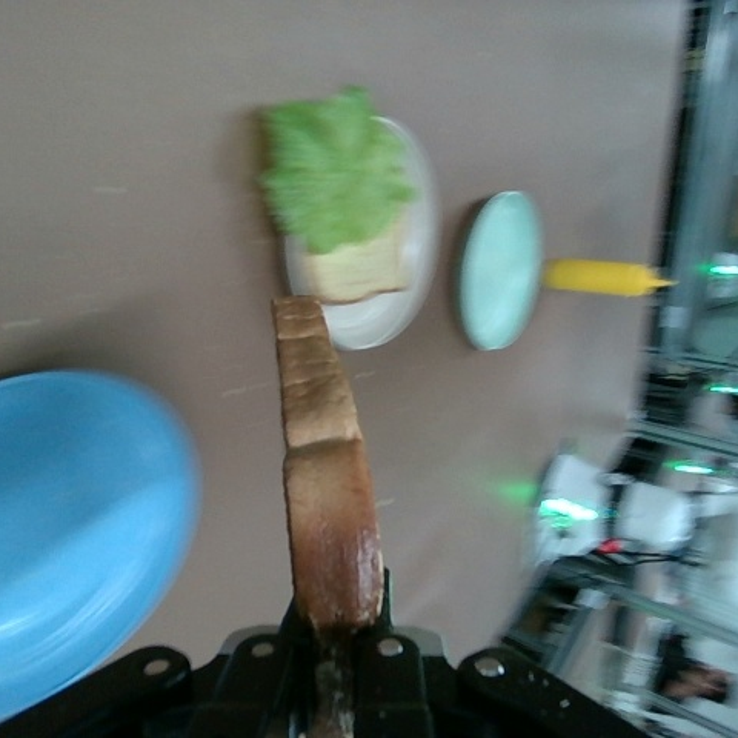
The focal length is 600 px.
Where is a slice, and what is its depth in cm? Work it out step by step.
Position in the image: (320, 460)
Opposite edges: (283, 468), (366, 460)
Apparent span = √((366 - 283)² + (468 - 460)²) = 83 px
Physical span ≈ 1.9 cm
Depth = focal length · physical span / apparent span = 600 · 1.9 / 83 = 13.7 cm
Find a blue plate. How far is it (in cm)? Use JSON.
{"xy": [22, 537], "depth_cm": 34.2}
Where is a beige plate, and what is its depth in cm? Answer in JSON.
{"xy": [412, 236], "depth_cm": 60.1}
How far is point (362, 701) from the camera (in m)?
0.094
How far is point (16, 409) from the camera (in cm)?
32.2
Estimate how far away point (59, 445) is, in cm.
34.9
